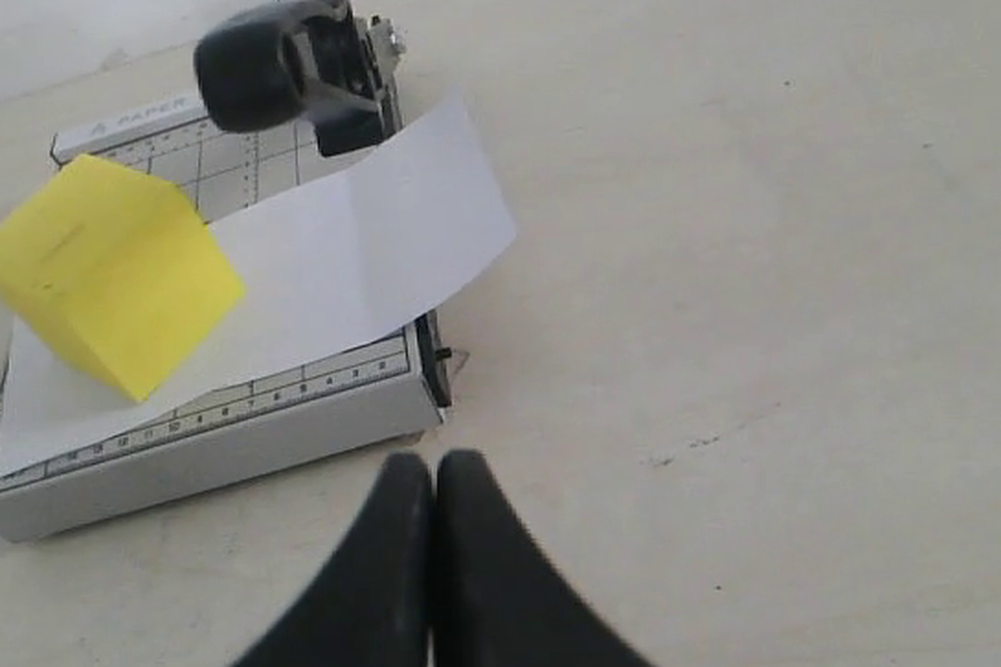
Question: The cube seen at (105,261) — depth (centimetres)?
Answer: Approximately 31.8 cm.

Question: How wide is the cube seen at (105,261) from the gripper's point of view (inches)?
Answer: I'd say 3.3 in.

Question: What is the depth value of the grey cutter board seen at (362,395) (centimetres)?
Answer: About 32.1 cm.

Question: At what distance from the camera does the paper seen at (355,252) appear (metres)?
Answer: The paper seen at (355,252) sits about 0.368 m away.

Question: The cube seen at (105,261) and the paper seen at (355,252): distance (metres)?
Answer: ~0.097 m

